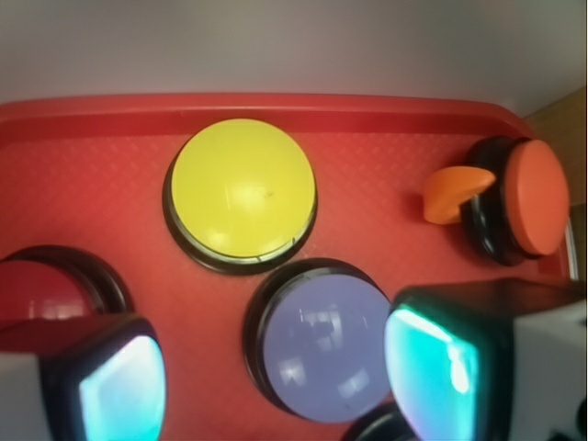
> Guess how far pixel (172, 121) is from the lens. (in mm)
172mm
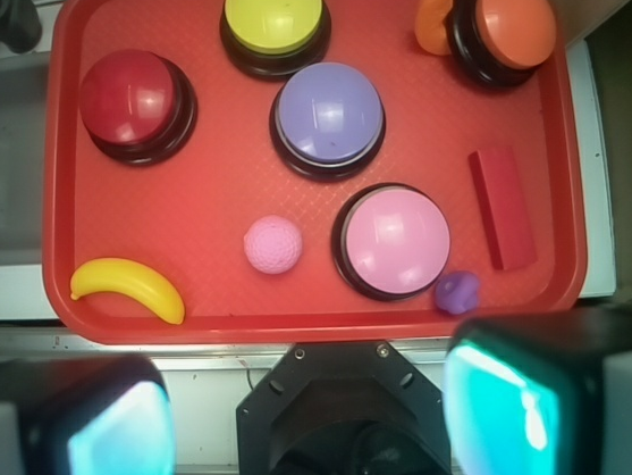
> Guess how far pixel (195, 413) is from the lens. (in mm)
272mm
